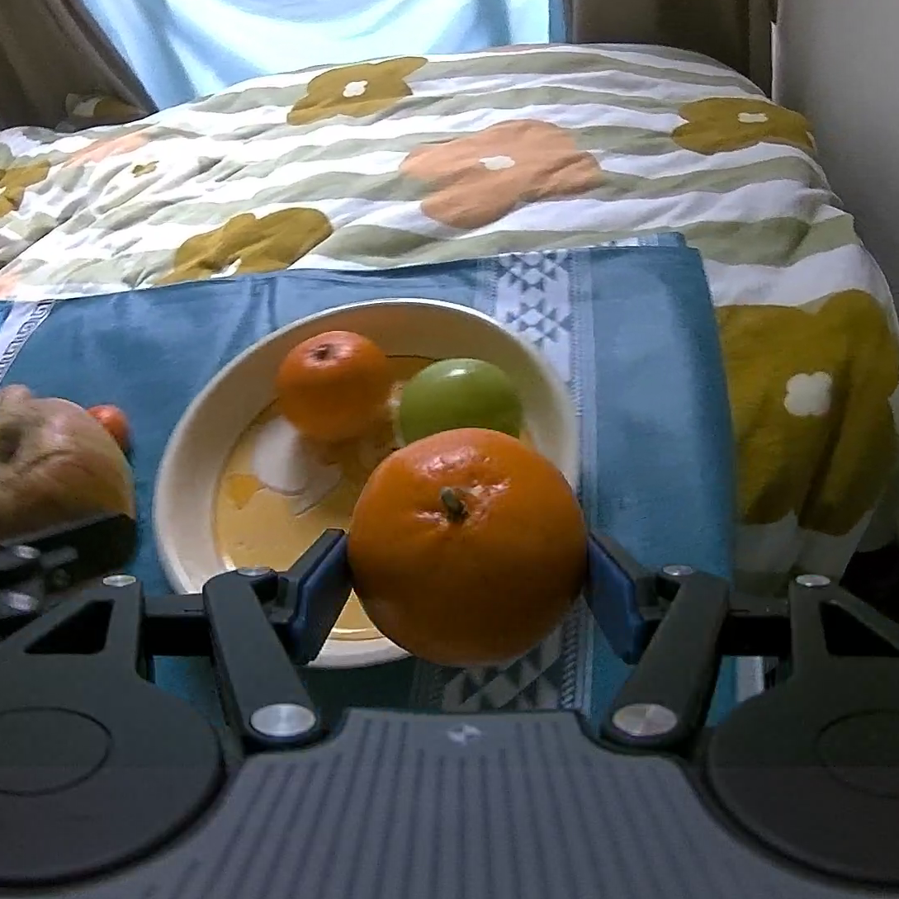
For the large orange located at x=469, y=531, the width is 5cm.
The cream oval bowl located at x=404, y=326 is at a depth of 33cm.
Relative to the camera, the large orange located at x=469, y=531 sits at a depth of 11cm.
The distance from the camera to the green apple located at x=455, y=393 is 26cm.
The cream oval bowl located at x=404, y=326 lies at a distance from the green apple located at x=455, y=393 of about 9cm.
